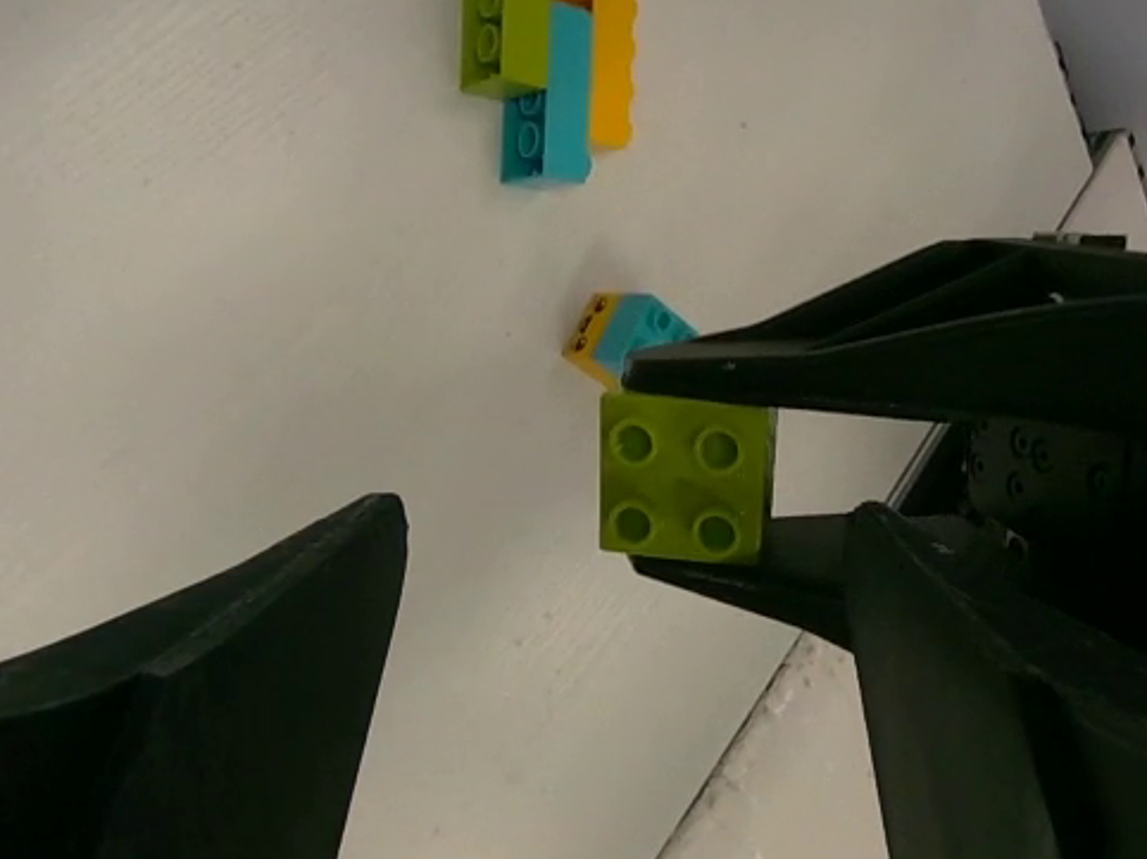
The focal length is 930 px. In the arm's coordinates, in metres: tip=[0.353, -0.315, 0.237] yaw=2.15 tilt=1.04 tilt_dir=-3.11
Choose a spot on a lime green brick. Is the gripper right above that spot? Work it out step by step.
Lime green brick: pixel (686, 469)
Where the gripper would land: (217, 437)
Offset right in the picture: about 0.023 m
Offset up in the picture: about 0.005 m (measured in the arm's xy plane; from this camera angle, the point appears below the landing spot)
Picture right, in the arm's axes = (cos(yaw), sin(yaw)) = (cos(2.15), sin(2.15)) = (-0.547, 0.837)
Picture up, in the arm's axes = (-sin(yaw), cos(yaw)) = (-0.837, -0.547)
Move = offset right * picture right + offset up * picture up = 0.023 * (-0.547, 0.837) + 0.005 * (-0.837, -0.547) = (-0.017, 0.017) m
Goal = tip + move = (0.353, -0.315) + (-0.017, 0.017) = (0.336, -0.298) m
Length of the move = sqrt((-0.017)^2 + 0.017^2) = 0.024 m
Lined up (within 0.02 m)? 0.024 >= 0.02, so no
